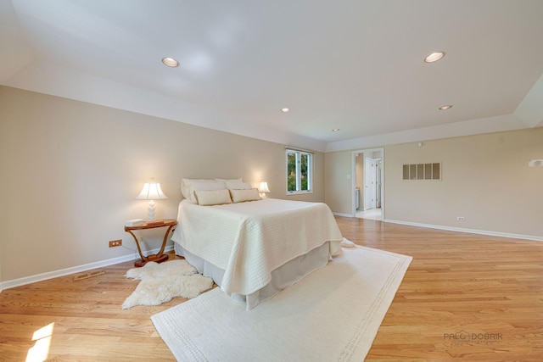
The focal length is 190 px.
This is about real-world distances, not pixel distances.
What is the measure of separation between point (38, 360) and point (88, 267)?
1.51m

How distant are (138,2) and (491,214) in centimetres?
624

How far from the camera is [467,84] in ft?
8.14

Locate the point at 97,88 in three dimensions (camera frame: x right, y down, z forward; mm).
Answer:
(-2208, -1171, 2410)

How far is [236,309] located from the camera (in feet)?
5.40

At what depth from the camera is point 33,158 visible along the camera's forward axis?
2.11m

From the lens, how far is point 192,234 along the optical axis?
2.47m

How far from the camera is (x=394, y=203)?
16.5ft

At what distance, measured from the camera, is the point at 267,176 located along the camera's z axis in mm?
4648

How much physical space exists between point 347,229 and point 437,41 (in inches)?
142

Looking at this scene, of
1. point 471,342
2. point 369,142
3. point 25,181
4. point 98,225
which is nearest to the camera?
point 471,342

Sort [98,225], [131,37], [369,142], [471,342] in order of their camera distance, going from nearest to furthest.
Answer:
1. [471,342]
2. [131,37]
3. [98,225]
4. [369,142]

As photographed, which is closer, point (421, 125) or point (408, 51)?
point (408, 51)

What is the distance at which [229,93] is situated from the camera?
277 cm

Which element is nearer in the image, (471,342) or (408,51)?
(471,342)

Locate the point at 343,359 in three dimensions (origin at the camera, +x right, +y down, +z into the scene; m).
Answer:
(0.44, 1.10, 1.16)

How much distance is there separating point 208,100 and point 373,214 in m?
5.84

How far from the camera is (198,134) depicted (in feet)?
11.2

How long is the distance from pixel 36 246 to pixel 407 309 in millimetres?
3846

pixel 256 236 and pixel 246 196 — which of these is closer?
pixel 256 236

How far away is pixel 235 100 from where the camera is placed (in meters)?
3.01

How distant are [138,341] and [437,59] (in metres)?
3.61

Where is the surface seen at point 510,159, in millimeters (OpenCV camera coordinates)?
(4594, -408, 3660)
